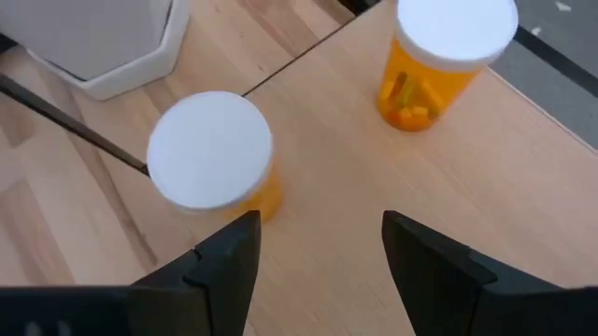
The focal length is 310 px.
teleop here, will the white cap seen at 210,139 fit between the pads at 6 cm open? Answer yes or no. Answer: yes
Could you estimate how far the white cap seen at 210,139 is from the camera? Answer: 4.3 in
